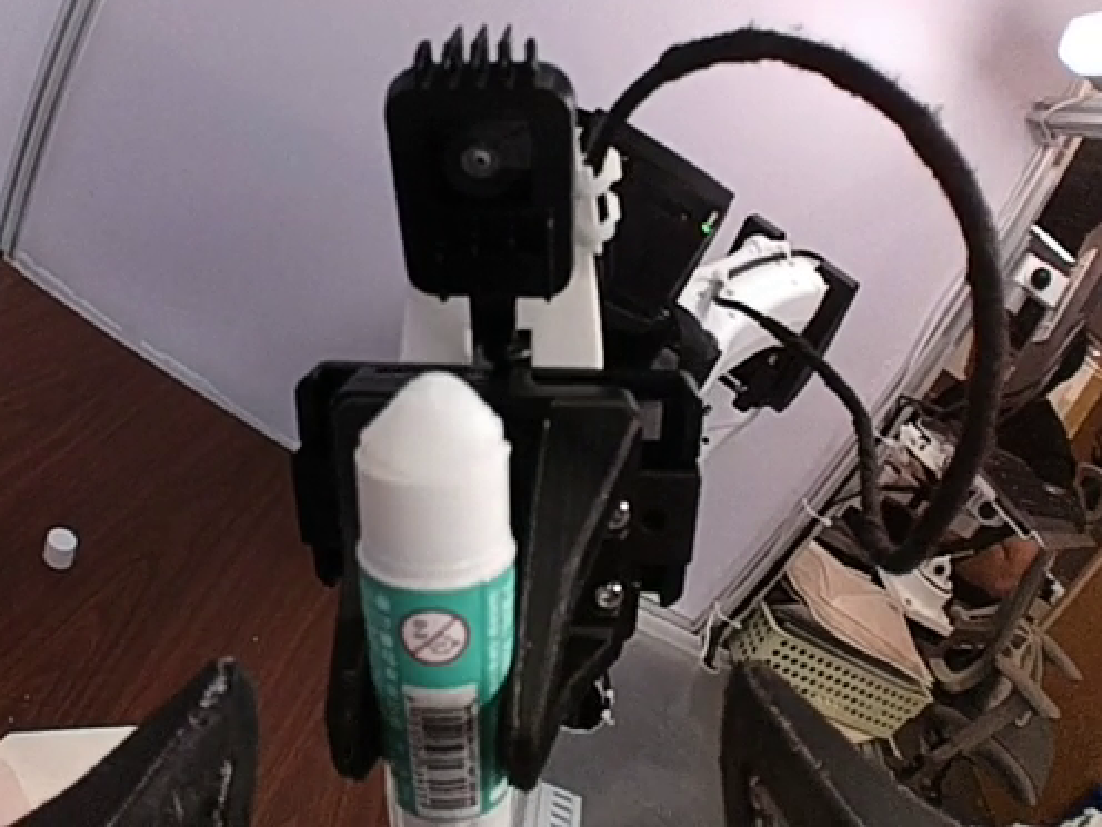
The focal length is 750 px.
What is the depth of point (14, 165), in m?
0.795
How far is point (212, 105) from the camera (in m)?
0.765
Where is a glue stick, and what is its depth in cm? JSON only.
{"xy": [434, 454], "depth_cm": 9.5}
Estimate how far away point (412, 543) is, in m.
0.095
